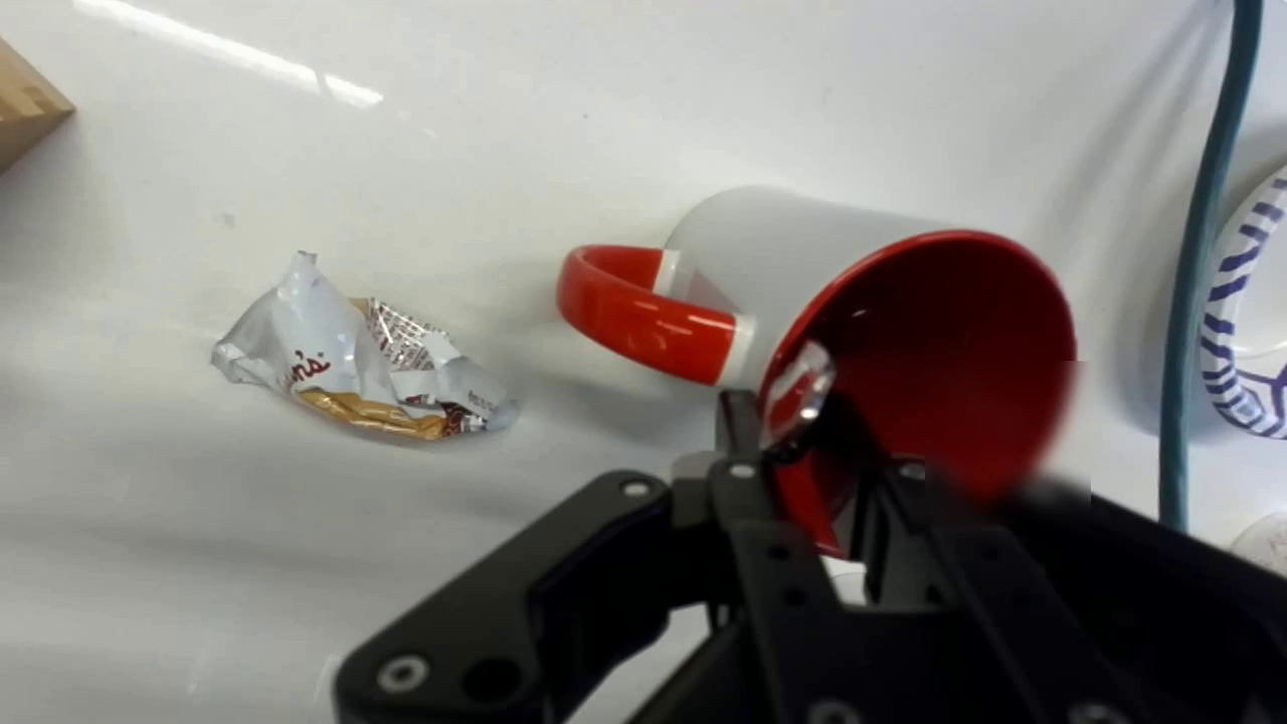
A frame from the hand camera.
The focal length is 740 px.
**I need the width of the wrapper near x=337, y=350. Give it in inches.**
Probably around 1.7 in.

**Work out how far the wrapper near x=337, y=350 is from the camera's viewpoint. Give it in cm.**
Somewhere near 21.4 cm.

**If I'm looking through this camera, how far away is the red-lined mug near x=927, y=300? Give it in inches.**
Approximately 8.0 in.

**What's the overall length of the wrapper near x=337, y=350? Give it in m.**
Somewhere around 0.073 m.

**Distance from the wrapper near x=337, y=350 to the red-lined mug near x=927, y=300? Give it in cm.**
Around 16.8 cm.

